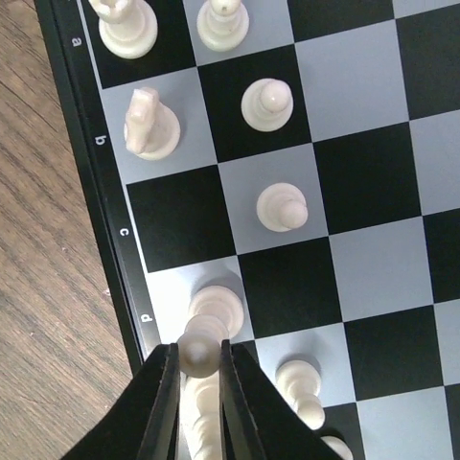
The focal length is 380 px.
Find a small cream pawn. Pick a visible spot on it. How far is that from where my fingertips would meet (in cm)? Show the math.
Where the fingertips would meet: pixel (198, 364), depth ≈ 9.5 cm
Small cream pawn: pixel (223, 19), depth ≈ 10.2 cm
Ahead = object depth - fingertip depth = 10.2 - 9.5 = 0.7 cm
Right of the fingertips ≈ 0.7 cm
Down from the fingertips ≈ -9.2 cm
Straight-line distance = sqrt(ahead^2 + right^2 + down^2) = sqrt(0.7^2 + 0.7^2 + (-9.2)^2) = 9.3 cm
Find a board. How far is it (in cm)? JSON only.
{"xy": [380, 292], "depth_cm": 12.9}
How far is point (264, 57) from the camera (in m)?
0.118
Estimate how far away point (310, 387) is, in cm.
12.8
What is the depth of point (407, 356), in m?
0.132
